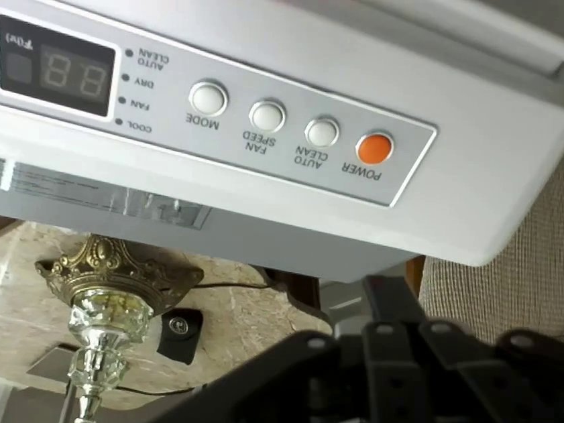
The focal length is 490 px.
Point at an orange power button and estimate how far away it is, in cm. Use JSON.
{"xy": [375, 149], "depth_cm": 22.5}
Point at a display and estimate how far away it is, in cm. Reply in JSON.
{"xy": [59, 66], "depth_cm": 18.7}
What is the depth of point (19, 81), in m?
0.19
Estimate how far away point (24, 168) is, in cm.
25.4
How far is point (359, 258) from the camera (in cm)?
34.1
